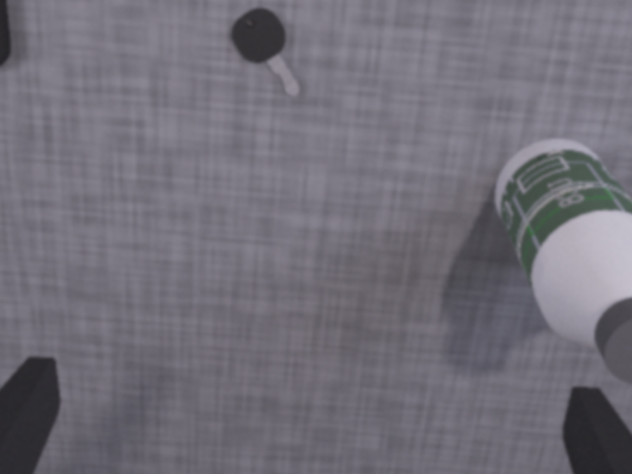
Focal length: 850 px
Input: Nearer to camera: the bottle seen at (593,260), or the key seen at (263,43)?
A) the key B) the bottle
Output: B
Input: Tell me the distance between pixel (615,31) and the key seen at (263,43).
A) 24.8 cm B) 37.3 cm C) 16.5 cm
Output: C
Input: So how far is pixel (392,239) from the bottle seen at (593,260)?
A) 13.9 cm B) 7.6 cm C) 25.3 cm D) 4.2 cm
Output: A
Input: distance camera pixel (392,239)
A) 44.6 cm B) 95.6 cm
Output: A
